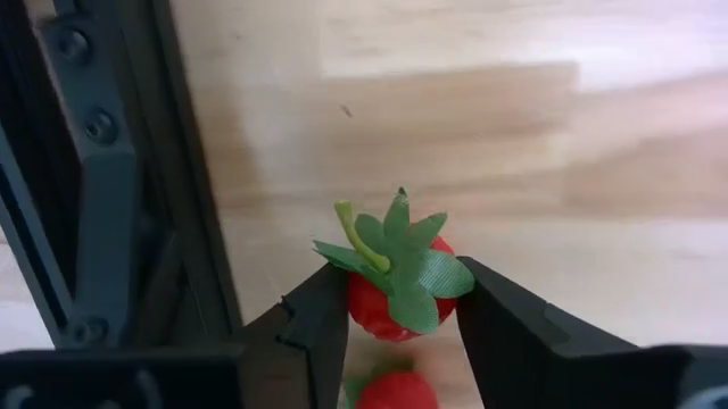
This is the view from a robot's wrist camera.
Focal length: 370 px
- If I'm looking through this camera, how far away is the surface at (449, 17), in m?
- about 0.096 m
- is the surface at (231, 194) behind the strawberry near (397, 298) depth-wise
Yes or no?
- yes
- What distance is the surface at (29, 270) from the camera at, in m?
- about 0.131 m
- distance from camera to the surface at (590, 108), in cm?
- about 9.6 cm
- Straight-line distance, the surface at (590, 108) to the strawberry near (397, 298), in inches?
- about 2.8 in
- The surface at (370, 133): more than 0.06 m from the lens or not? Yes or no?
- yes
